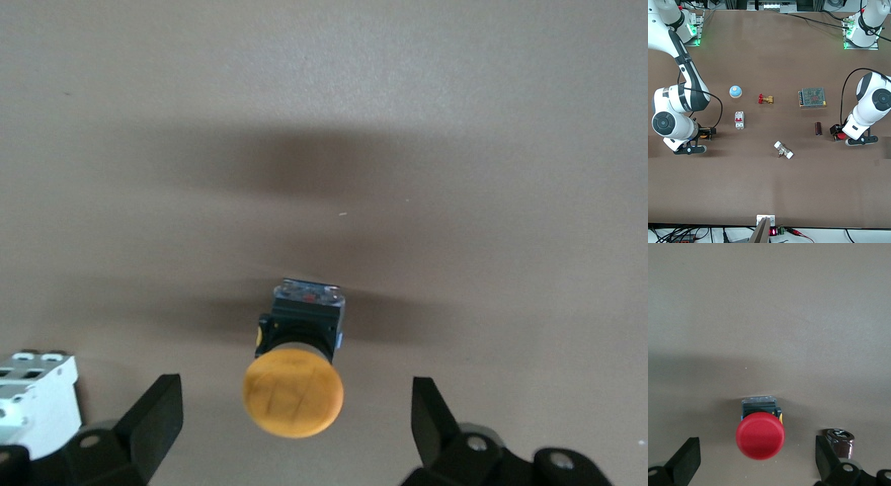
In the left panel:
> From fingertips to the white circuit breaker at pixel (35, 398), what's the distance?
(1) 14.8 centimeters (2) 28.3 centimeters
1
